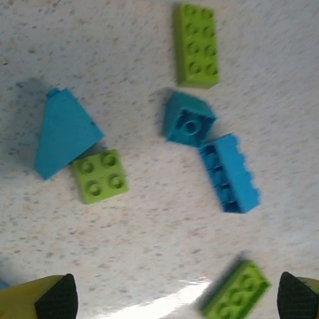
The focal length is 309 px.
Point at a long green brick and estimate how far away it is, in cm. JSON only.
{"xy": [196, 45], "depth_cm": 24.8}
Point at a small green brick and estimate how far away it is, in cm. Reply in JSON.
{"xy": [100, 176], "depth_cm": 21.1}
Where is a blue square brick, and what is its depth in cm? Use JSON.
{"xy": [188, 119], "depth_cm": 23.9}
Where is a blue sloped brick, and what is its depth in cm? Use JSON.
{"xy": [63, 134], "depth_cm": 19.2}
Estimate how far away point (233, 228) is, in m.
0.277
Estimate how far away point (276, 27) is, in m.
0.315
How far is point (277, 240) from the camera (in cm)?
29.8
